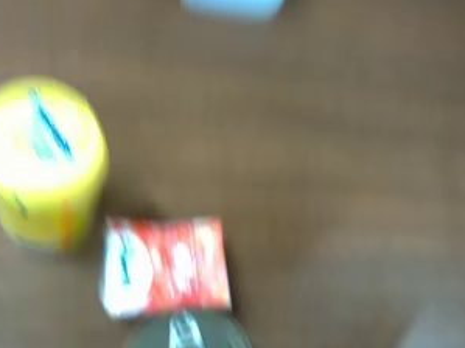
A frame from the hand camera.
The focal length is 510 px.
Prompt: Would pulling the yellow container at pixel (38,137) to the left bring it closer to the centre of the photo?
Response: no

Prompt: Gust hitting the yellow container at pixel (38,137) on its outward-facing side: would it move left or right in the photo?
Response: right

